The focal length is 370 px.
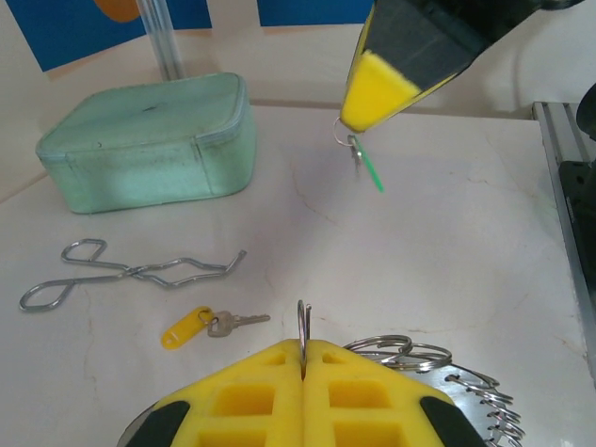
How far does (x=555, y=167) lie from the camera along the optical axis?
454 millimetres

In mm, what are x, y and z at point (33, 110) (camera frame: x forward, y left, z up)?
(591, 427, 182)

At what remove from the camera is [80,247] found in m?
0.429

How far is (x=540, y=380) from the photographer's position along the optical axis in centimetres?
25.5

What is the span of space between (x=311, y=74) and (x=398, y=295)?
542mm

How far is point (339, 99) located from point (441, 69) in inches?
23.08

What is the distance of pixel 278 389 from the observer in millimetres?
69

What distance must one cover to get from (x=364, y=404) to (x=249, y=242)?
0.338 m

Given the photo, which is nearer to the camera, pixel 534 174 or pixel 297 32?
pixel 534 174

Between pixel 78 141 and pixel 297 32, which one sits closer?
pixel 78 141

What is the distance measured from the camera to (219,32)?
29.68 inches

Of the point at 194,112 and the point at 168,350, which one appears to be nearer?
the point at 168,350

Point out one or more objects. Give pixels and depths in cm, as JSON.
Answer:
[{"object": "green key", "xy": [371, 169], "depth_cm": 48.5}]

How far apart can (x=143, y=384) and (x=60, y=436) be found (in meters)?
0.060

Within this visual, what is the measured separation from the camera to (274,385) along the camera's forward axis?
0.231 feet

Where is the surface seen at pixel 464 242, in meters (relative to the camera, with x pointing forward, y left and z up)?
(0.369, -0.167, -0.019)

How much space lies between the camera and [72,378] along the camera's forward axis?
294mm

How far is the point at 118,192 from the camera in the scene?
1.517 feet
